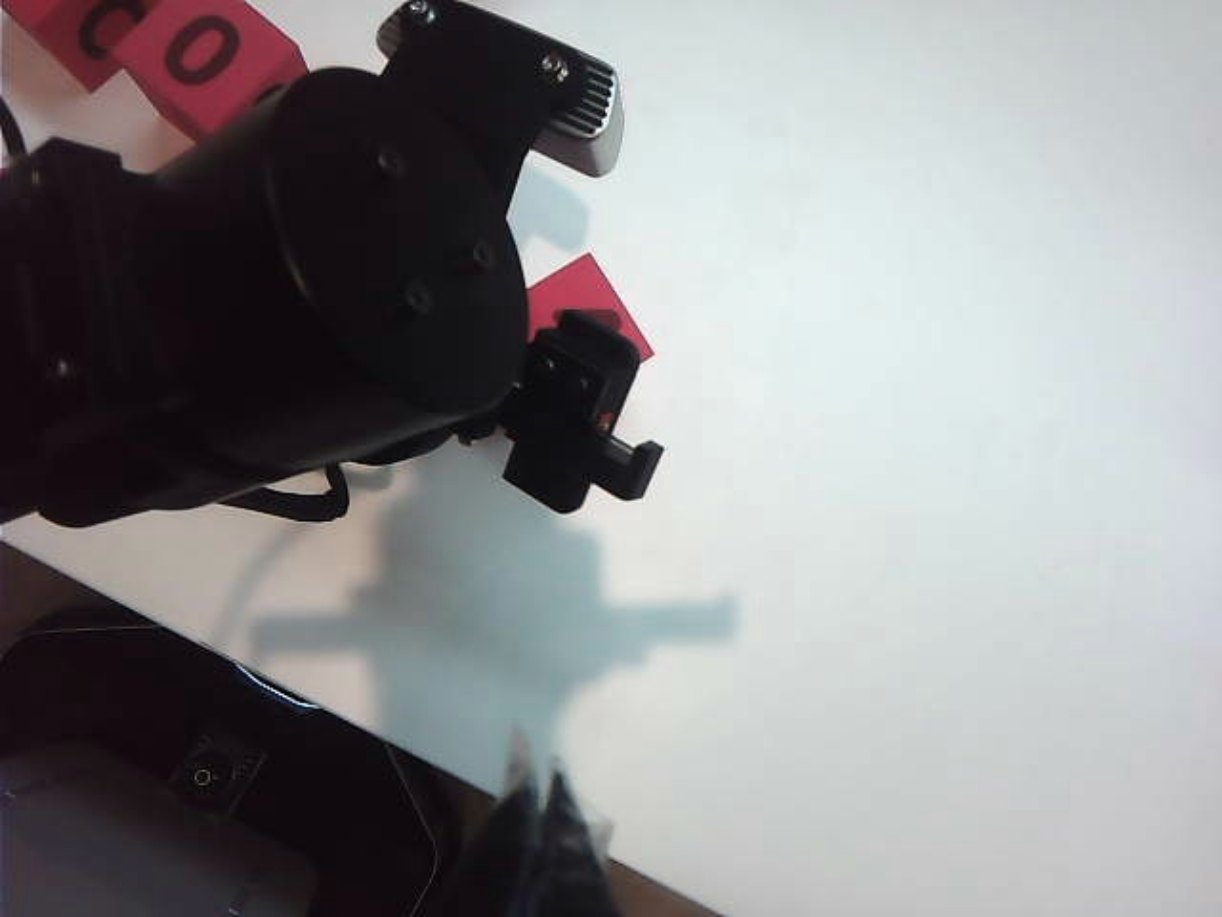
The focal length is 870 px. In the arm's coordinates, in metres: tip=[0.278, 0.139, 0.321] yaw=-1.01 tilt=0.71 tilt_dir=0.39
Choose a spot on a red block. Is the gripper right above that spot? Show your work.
Red block: at (201, 58)
Where the gripper would land: (515, 636)
Gap right in the image ≈ -0.130 m
Gap up in the image ≈ 0.224 m
Image right, in the arm's axes = (cos(yaw), sin(yaw)) = (cos(-1.01), sin(-1.01)) = (0.532, -0.847)
Image up, in the arm's axes = (-sin(yaw), cos(yaw)) = (0.847, 0.532)
Move = gap right × image right + gap up × image up = -0.130 × (0.532, -0.847) + 0.224 × (0.847, 0.532) = (0.121, 0.229) m
New position = tip + move = (0.278, 0.139) + (0.121, 0.229) = (0.399, 0.368) m
Distance to move = √(0.121² + 0.229²) = 0.259 m
Lined up (within 0.02 m)? 0.259 ≥ 0.02, so no
